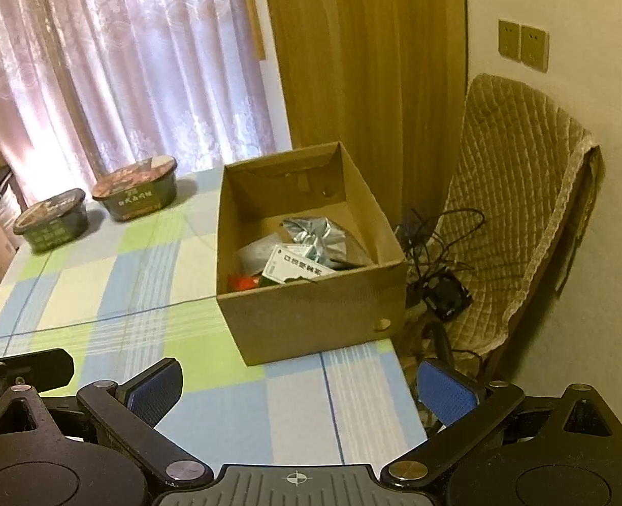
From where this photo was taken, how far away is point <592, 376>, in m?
0.634 m.
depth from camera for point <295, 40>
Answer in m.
0.783 m.
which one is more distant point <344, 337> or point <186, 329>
Point <186, 329>.
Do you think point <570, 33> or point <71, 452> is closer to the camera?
Point <71, 452>.
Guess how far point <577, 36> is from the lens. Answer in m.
0.481 m.
